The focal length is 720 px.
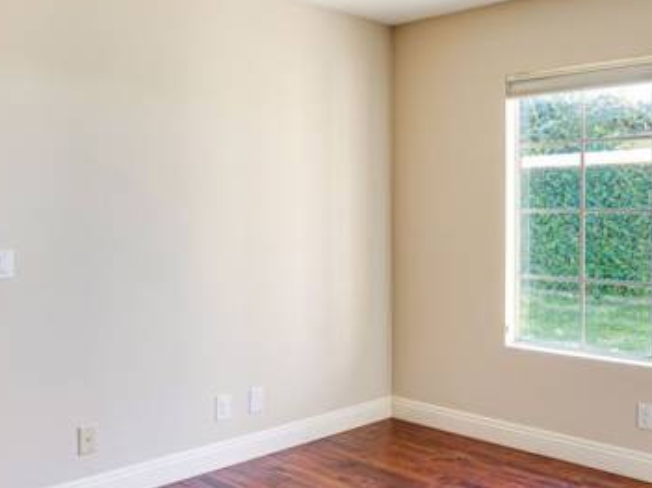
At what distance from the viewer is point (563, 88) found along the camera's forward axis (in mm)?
3806

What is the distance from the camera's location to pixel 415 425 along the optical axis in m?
4.54

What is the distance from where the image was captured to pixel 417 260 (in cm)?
458

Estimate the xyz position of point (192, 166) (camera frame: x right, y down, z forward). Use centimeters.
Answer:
(-67, -40, 368)

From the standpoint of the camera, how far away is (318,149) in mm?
4280

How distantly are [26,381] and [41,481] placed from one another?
44 cm

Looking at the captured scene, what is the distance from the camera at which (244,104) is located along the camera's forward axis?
3887 mm

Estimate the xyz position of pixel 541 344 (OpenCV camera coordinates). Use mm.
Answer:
(1214, 557, 4031)

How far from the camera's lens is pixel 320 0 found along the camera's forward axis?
4104 mm

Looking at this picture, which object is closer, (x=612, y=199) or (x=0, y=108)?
(x=0, y=108)

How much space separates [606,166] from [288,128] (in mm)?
1747

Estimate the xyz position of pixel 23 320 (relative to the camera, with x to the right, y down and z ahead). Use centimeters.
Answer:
(-126, 31, 313)

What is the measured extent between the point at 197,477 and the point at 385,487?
0.93m

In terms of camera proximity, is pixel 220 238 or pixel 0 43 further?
pixel 220 238

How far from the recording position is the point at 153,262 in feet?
11.6

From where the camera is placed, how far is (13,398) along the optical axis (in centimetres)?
312

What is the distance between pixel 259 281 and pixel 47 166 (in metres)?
1.30

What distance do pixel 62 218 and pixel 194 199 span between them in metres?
0.68

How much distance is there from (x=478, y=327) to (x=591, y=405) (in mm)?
789

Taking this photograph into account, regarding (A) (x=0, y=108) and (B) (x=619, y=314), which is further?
(B) (x=619, y=314)

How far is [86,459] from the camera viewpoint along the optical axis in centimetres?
334
